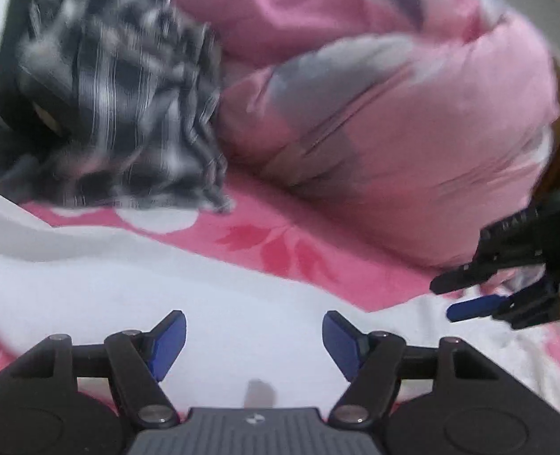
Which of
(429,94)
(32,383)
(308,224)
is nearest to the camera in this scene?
(32,383)

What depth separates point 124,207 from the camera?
0.283 meters

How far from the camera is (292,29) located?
36.1 centimetres

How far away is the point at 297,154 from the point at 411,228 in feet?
0.655

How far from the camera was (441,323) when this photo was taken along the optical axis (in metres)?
0.370

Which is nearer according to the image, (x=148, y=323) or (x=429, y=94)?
(x=148, y=323)

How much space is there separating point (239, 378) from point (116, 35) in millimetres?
293

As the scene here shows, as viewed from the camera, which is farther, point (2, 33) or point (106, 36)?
point (106, 36)

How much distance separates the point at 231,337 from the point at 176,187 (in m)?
0.182

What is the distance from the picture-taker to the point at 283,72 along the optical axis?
14.93 inches

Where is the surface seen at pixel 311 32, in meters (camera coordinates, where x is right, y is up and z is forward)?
(0.044, 0.242, 0.360)

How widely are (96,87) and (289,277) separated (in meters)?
0.248

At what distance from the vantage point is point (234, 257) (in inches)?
12.16

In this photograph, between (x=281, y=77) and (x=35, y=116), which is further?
(x=281, y=77)

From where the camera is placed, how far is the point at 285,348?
231 millimetres

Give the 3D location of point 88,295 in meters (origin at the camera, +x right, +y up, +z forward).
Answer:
(-0.120, -0.043, 0.181)

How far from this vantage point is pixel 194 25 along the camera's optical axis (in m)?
0.364

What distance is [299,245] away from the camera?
0.392m

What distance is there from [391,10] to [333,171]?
0.239 meters

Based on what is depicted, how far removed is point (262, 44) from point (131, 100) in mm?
207

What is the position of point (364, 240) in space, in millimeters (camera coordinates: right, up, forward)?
(131, -19, 506)

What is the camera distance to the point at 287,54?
0.385 metres

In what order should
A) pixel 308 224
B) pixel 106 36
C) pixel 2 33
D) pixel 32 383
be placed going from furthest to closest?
1. pixel 308 224
2. pixel 106 36
3. pixel 2 33
4. pixel 32 383
